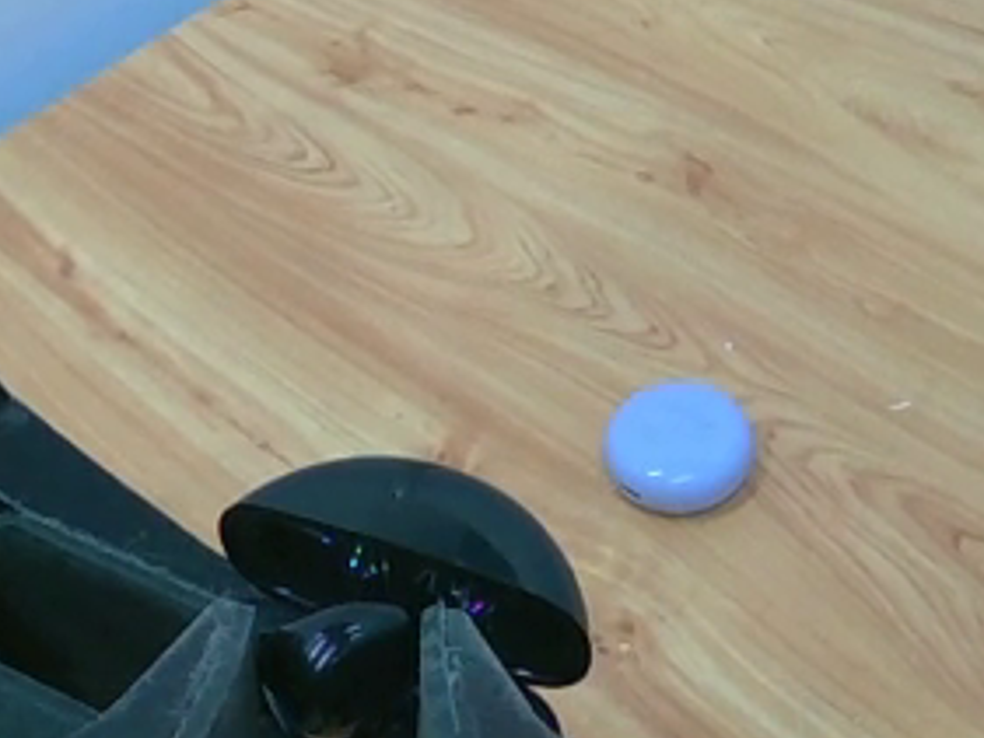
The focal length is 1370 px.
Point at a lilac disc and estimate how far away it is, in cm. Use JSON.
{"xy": [681, 438], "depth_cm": 45.1}
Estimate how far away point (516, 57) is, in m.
0.637
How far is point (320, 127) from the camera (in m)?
0.628
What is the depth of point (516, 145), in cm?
59.5
